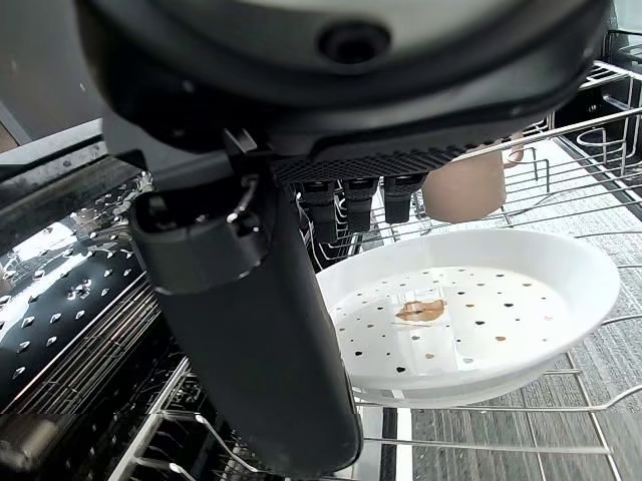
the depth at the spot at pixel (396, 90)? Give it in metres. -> About 0.047 metres
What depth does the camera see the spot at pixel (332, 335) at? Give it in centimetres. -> About 8.2 centimetres
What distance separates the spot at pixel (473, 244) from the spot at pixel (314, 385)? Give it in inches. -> About 8.3 inches
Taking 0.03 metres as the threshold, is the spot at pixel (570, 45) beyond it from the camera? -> Yes
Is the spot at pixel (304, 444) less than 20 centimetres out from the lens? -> Yes
